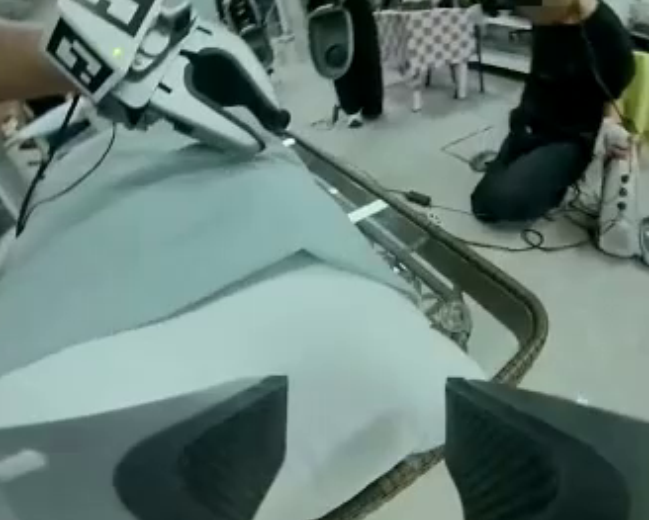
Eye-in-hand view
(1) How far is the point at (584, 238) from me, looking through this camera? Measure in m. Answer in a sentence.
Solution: The point at (584, 238) is at a depth of 1.00 meters.
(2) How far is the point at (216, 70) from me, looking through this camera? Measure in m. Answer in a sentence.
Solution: The point at (216, 70) is at a depth of 0.23 meters.
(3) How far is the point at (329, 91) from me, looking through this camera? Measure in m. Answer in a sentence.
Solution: The point at (329, 91) is at a depth of 2.95 meters.
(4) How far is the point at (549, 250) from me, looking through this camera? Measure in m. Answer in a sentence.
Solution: The point at (549, 250) is at a depth of 1.02 meters.
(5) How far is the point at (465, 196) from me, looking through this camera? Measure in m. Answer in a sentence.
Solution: The point at (465, 196) is at a depth of 1.35 meters.
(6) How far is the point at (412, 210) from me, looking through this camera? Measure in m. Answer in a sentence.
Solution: The point at (412, 210) is at a depth of 0.35 meters.
